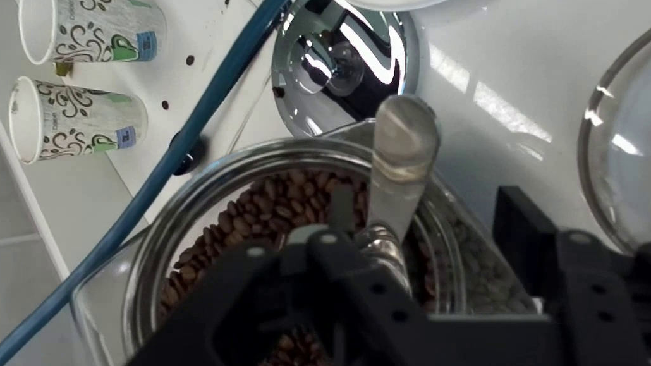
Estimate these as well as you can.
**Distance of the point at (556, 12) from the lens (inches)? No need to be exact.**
10 in

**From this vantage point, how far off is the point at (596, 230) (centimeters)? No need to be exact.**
24 cm

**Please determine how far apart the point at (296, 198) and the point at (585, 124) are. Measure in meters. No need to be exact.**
0.14 m

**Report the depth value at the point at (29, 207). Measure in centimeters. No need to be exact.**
51 cm

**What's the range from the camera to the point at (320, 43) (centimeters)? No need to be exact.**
33 cm

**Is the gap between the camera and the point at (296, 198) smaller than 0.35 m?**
yes

